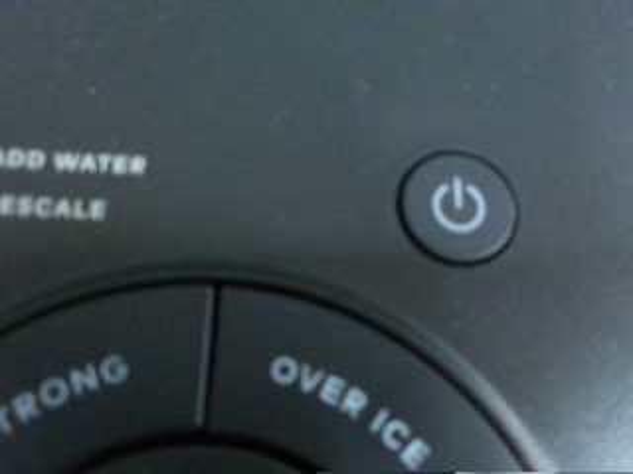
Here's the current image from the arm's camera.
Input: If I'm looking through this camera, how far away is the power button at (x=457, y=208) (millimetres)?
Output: Around 61 mm.
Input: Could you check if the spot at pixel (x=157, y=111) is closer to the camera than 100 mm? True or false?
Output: True.
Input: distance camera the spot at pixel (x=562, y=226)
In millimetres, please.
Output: Estimated at 62 mm.
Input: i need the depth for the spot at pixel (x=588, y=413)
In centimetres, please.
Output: I'd say 6 cm.
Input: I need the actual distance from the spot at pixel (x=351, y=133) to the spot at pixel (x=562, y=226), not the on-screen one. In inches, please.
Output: Close to 1 in.
